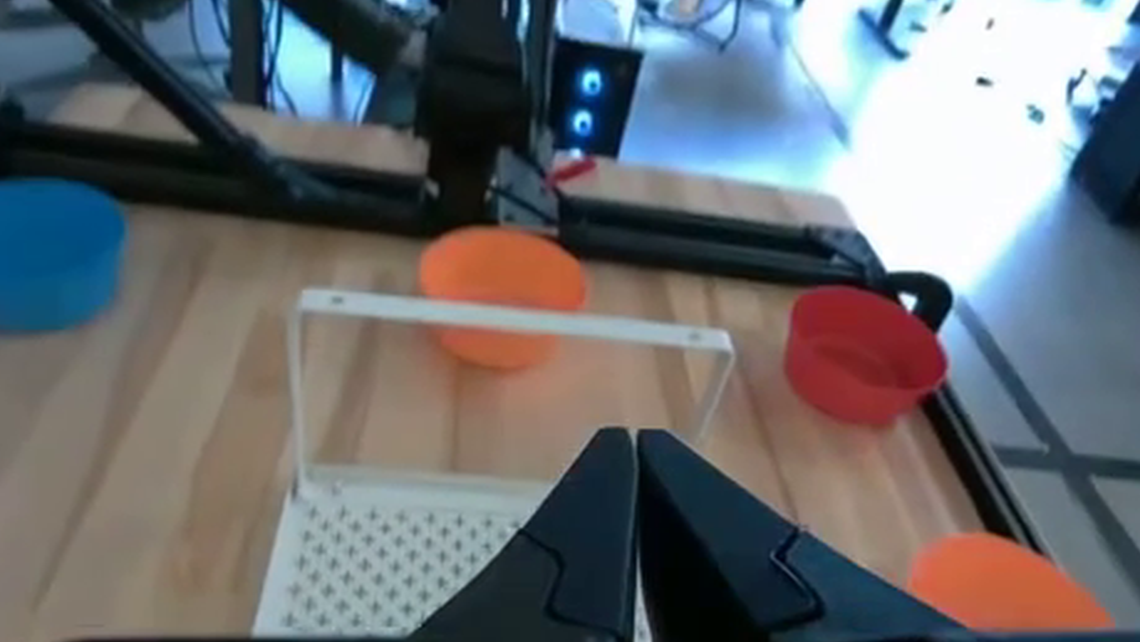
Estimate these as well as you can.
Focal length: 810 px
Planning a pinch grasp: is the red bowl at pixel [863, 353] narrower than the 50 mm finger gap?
No.
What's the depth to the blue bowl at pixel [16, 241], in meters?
About 0.533 m from the camera.
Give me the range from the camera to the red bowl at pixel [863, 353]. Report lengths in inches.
About 25.2 in from the camera.
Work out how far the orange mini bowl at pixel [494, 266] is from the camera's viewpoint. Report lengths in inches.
I'd estimate 23.4 in.
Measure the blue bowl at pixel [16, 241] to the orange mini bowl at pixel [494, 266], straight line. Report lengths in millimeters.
My estimate is 319 mm.
